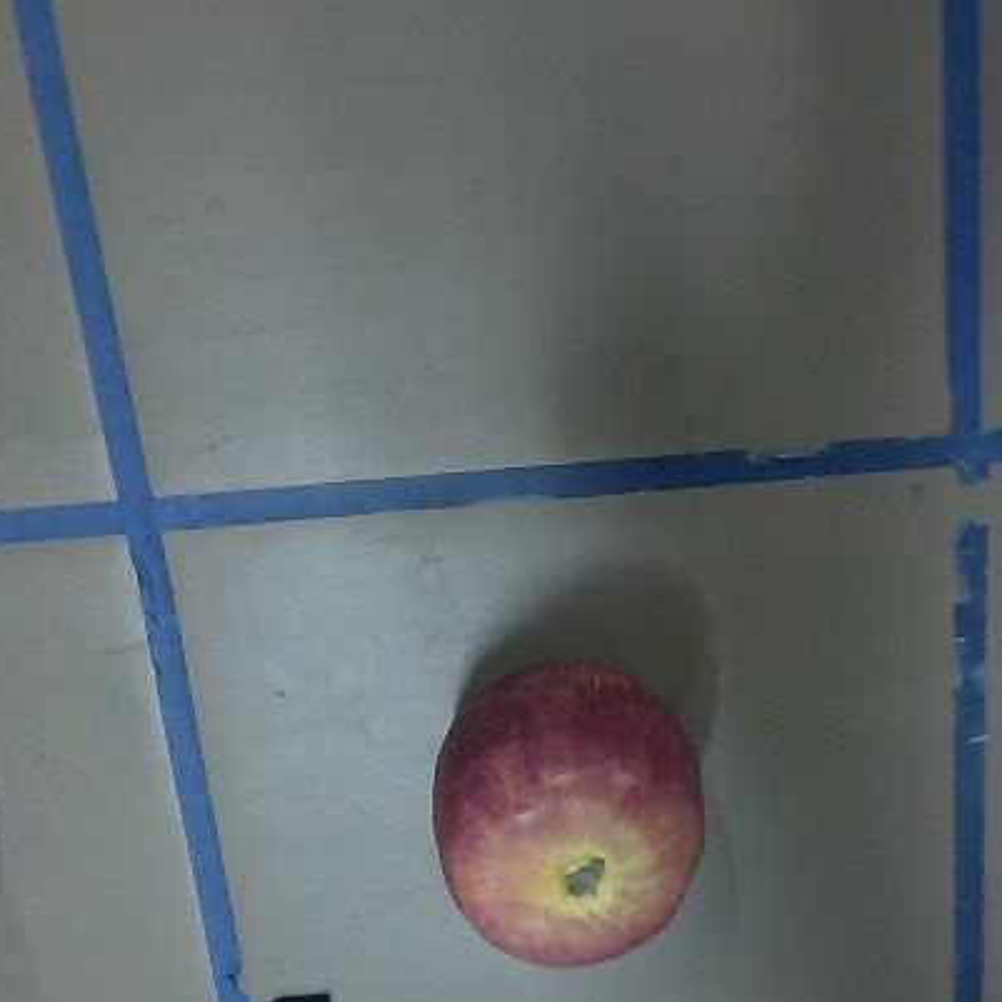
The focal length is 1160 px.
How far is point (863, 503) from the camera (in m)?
0.336
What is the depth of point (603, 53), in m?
0.301
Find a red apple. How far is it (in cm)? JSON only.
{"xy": [570, 830], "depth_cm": 29.0}
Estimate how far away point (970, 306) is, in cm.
32.1
